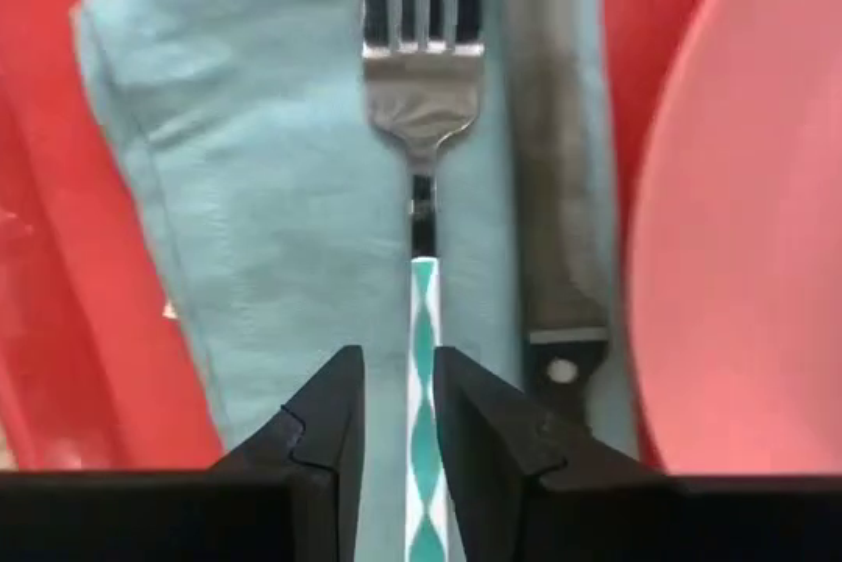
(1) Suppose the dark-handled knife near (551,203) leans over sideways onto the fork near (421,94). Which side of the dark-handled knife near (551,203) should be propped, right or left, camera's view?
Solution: Left.
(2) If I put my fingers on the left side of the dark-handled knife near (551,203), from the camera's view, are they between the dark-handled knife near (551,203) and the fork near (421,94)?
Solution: Yes.
